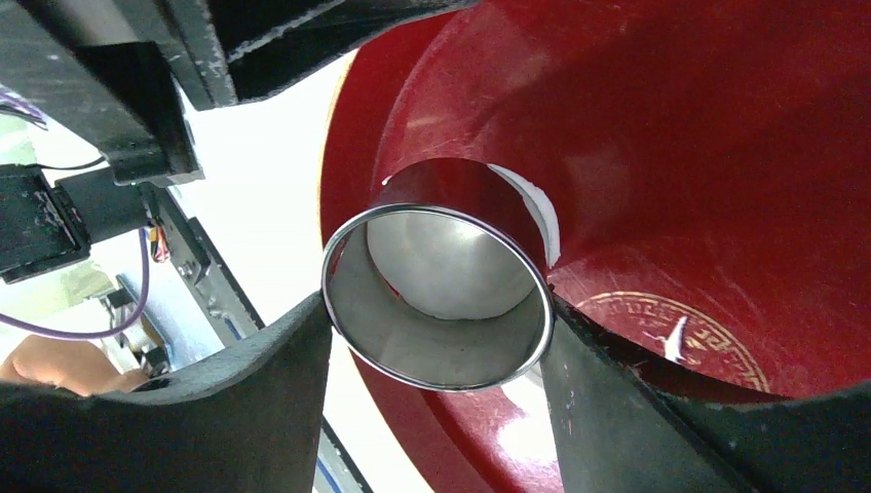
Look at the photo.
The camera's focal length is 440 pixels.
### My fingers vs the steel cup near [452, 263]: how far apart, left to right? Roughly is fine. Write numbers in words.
Five millimetres right.

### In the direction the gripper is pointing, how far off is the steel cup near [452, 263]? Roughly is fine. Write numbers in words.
Ten millimetres.

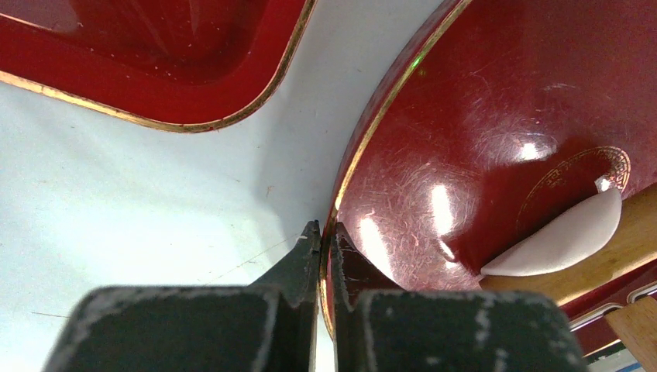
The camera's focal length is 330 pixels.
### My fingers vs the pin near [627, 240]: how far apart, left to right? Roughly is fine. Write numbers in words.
One hundred forty-six millimetres right.

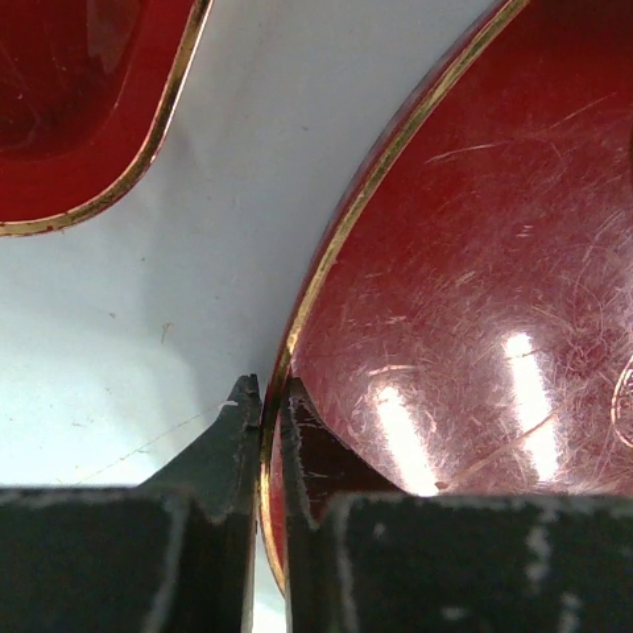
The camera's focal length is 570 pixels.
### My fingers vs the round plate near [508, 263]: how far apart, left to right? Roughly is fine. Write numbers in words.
Sixty-one millimetres right.

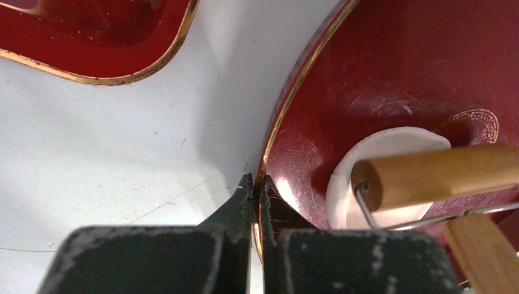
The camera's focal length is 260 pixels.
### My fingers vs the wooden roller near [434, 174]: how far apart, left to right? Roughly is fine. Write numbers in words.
Ninety-three millimetres right.

